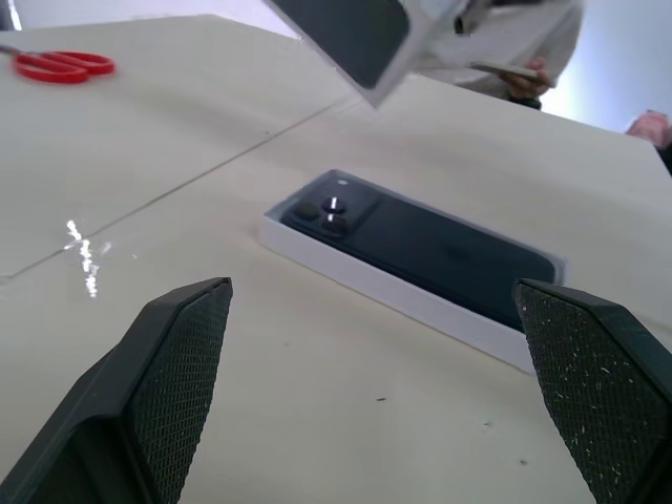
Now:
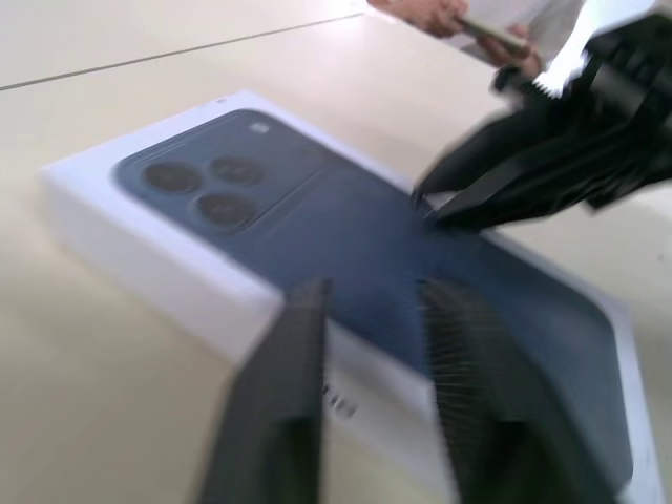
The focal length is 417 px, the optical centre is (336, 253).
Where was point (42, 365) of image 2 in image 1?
[214, 274]
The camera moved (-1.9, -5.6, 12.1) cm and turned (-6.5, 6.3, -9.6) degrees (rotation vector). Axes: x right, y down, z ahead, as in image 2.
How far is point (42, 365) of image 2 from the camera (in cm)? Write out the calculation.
Same point in image 1: (214, 274)
Lens distortion: small
Corrected for the turn = (214, 274) rotated by (6.5, -6.3, 9.6) degrees = (164, 201)
Shift in y = 201 − 365 = -164 px
Pixels from centre = 201 − 253 = -52 px
Depth = (focal length × move down − pixels from centre × move ahead) ÷ shift = (417 × (-5.6) − (-52) × 12.1) ÷ (-164) = (-2335.2 − (-629.2)) ÷ (-164) = -1706 ÷ (-164) = 10.4 cm
